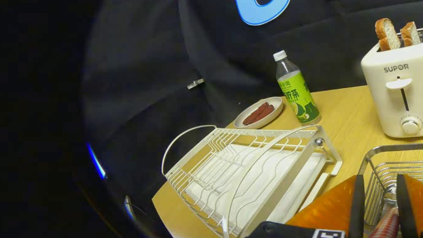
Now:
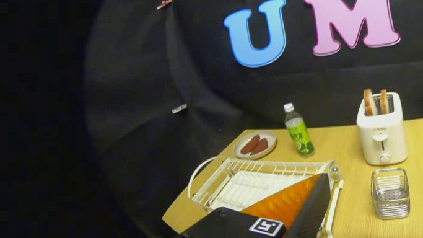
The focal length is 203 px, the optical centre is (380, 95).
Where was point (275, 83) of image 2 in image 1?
[285, 38]
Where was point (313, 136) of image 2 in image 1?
[322, 98]
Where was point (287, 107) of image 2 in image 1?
[276, 55]
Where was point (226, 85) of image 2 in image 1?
[237, 52]
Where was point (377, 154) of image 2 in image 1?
[397, 117]
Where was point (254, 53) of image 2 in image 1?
[260, 10]
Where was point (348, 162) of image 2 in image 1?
[359, 133]
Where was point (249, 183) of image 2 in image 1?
[226, 158]
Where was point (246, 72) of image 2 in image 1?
[255, 33]
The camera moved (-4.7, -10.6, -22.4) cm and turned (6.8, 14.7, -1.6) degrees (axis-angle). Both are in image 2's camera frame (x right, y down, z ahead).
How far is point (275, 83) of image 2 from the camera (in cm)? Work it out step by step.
Match in image 1: (285, 38)
Lens distortion: too large to triangulate
Depth by eye ≈ 80.4 cm
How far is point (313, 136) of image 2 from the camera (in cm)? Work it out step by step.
Match in image 1: (322, 98)
Lens distortion: too large to triangulate
Depth by eye ≈ 76.1 cm
